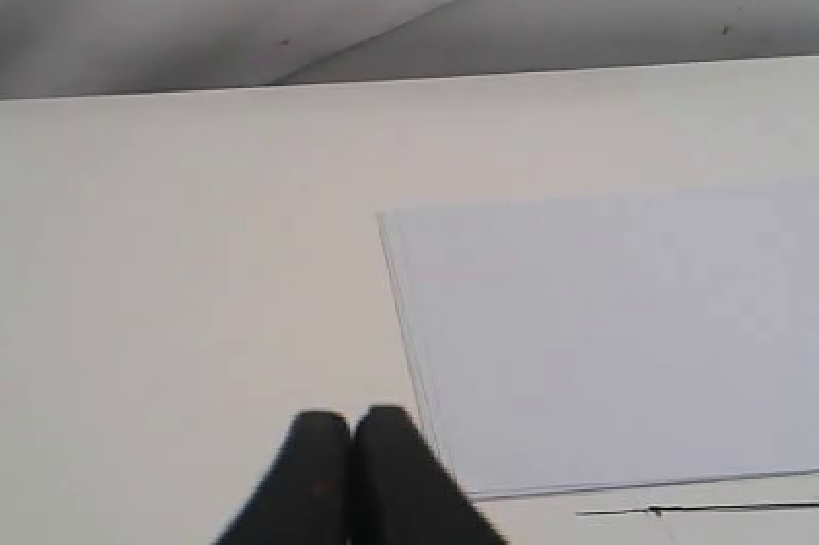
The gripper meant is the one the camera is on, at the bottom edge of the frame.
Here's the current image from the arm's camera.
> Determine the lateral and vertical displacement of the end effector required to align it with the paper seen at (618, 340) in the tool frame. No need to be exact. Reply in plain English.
You'd move 5 inches right and 5 inches down.
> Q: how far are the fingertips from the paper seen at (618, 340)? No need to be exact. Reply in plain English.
My estimate: 14 inches.
